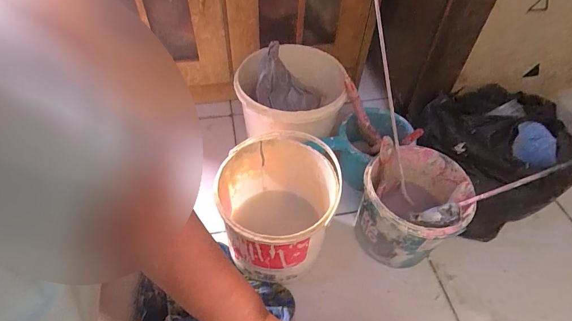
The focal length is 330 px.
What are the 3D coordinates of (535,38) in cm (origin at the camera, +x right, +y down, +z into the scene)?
(42.7, -20.9, 57.4)

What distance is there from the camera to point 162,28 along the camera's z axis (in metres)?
0.668

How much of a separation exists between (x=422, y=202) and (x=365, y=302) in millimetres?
208

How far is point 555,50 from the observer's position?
60.4 cm

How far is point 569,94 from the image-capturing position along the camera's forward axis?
563 mm

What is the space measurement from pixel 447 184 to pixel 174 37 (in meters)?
0.594

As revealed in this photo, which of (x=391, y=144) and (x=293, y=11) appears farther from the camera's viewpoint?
(x=293, y=11)

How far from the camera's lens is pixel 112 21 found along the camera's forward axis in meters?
0.590

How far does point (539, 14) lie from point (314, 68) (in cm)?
37.5

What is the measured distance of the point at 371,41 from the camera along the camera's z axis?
30.91 inches

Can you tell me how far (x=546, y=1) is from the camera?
0.530 meters

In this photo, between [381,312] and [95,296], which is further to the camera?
[381,312]

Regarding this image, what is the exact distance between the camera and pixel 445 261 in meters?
0.591

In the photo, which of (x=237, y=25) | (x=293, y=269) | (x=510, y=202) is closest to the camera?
(x=293, y=269)

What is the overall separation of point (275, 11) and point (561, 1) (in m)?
0.497

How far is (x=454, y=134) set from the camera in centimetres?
54.9

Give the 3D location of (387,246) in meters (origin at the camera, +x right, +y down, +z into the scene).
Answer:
(0.165, 0.142, 0.544)

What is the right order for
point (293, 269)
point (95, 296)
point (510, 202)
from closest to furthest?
point (95, 296) → point (293, 269) → point (510, 202)

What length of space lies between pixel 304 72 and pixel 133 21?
331 mm

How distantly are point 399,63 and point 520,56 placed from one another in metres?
0.233

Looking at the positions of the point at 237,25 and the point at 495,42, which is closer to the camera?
the point at 495,42

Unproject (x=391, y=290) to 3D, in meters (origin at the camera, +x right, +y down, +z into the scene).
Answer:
(0.180, 0.221, 0.565)

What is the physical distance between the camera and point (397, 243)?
51.6cm
